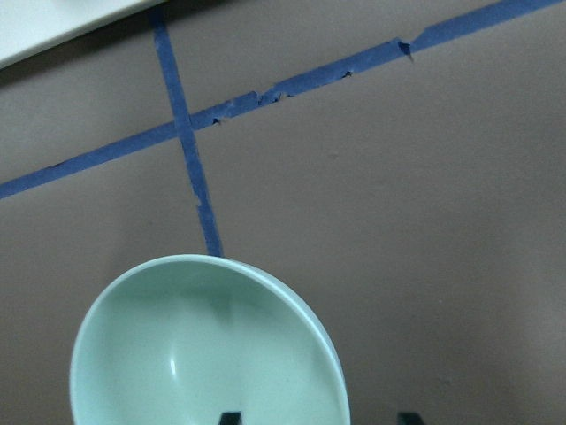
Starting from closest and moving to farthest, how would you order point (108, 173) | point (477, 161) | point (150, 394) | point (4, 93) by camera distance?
1. point (477, 161)
2. point (150, 394)
3. point (108, 173)
4. point (4, 93)

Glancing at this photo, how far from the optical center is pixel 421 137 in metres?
0.20

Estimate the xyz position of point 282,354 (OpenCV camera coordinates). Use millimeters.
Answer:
(-1, 75, 215)

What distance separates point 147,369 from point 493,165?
0.21 meters

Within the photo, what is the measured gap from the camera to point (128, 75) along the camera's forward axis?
0.808ft

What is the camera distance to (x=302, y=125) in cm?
21.8

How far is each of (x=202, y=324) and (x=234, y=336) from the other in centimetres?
1.9

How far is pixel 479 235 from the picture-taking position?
19.5cm

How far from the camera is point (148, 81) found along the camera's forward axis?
243 mm

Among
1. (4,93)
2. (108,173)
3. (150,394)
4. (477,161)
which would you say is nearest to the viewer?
(477,161)

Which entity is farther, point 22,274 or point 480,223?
point 22,274

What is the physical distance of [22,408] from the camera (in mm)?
279

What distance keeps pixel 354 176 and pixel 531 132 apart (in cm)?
8.3

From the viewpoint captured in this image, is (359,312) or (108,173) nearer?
(359,312)

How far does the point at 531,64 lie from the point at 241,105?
0.14 meters

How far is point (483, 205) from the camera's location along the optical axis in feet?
0.64

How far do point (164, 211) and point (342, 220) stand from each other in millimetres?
106

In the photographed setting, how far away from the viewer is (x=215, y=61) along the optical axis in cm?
23.1

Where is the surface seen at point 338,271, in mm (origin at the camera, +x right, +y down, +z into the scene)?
(28, 32, 215)

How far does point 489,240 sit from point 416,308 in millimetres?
48

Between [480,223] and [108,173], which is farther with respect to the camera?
[108,173]

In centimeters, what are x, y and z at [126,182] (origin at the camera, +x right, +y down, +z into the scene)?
(-9.6, -1.7, 25.0)

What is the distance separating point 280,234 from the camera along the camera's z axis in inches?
8.80
